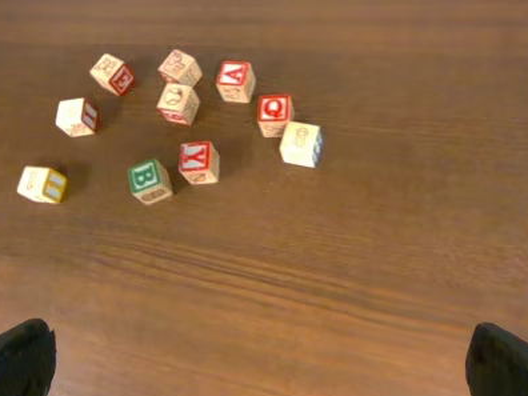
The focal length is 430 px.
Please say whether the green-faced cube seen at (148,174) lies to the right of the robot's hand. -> no
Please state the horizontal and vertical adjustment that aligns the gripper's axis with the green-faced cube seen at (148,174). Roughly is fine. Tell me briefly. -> Go 0.11 m left and 0.09 m down.
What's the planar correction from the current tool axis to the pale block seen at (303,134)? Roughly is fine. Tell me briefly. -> The gripper should go 0.04 m right and 0.05 m down.
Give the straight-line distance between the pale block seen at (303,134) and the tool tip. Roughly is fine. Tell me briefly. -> Close to 0.33 m.
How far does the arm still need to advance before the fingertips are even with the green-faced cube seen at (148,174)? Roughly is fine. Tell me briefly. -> Something like 0.32 m.
